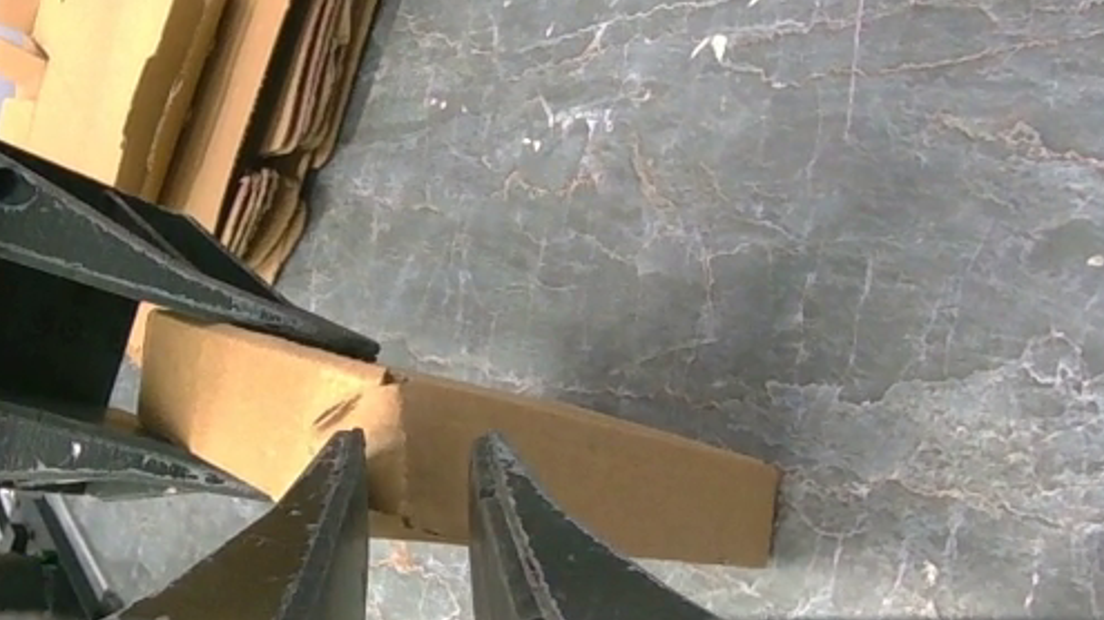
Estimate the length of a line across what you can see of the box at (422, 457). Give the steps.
Actual size ≈ 15.2 cm
Edge pixels: (142, 393), (770, 538)
Size in the image = √((770 − 142)² + (538 − 393)²) = 645 px
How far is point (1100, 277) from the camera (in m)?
0.20
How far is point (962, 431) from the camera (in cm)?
21.1
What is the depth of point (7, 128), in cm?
68.3
